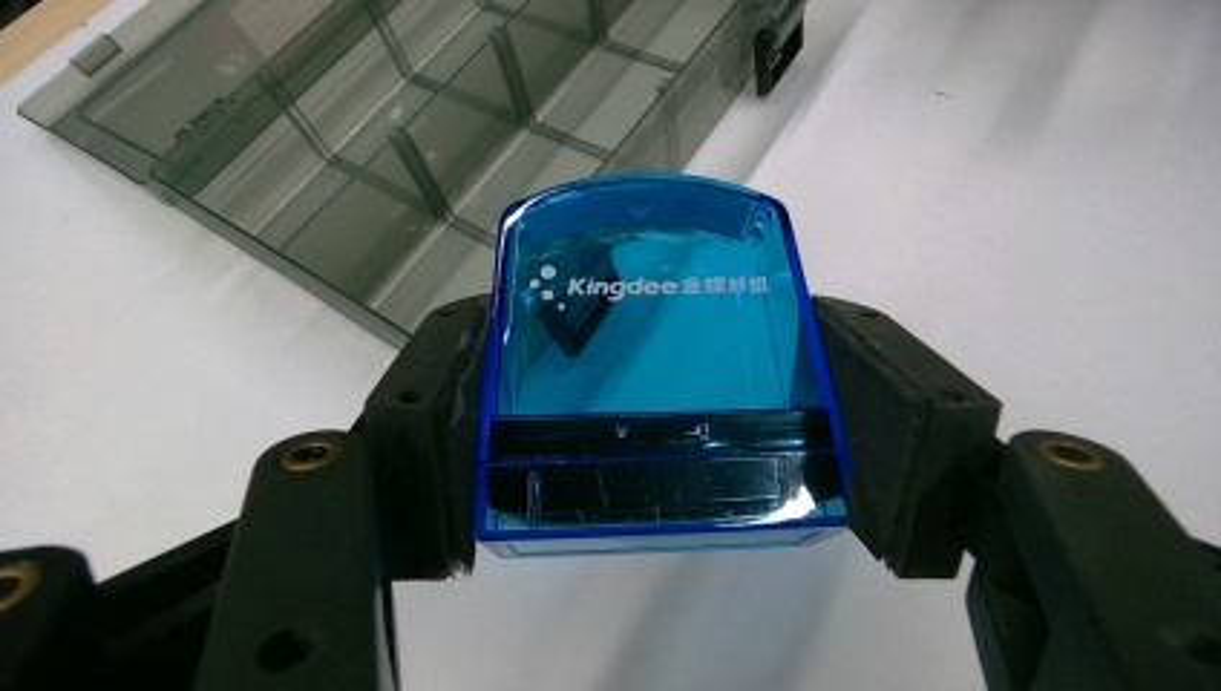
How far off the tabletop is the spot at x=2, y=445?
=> 0 millimeters
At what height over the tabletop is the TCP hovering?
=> 63 millimeters
